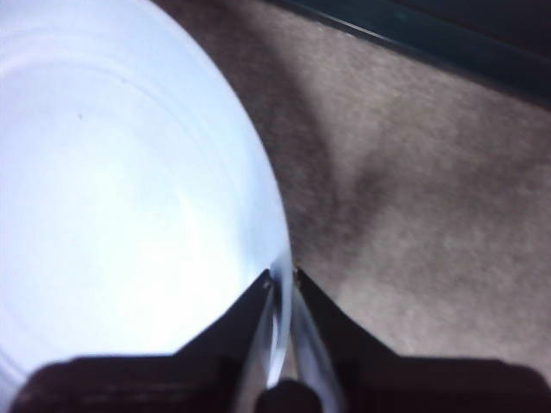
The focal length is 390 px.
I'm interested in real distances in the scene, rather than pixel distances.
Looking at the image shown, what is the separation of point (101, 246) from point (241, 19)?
0.337 feet

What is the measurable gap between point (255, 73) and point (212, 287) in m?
0.080

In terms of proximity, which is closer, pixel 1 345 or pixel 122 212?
pixel 122 212

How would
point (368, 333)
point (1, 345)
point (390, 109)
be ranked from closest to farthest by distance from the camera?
point (368, 333) → point (390, 109) → point (1, 345)

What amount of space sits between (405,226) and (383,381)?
0.259ft

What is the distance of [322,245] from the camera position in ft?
0.442

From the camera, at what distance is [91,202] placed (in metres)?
0.157

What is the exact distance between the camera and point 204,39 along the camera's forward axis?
13.3cm

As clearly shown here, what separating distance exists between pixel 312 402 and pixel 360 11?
10.4cm

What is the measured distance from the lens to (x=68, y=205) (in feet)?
0.525

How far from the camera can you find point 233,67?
13.2cm

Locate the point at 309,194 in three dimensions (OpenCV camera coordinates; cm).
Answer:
(1.2, -0.4, 13.3)

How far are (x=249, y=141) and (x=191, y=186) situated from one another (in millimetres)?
30

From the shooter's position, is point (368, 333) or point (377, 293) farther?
point (377, 293)

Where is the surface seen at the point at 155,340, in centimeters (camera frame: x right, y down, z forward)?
(-4.9, 5.5, 16.2)

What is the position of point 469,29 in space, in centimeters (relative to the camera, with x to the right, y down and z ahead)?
(5.4, -4.9, 10.8)

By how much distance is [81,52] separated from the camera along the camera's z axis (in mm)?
142

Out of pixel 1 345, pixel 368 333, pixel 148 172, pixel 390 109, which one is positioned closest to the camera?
pixel 368 333

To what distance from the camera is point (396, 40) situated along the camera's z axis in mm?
114

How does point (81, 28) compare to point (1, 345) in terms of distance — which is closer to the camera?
point (81, 28)

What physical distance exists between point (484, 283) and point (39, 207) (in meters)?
0.169

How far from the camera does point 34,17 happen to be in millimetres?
141

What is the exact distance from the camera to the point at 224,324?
9.2cm
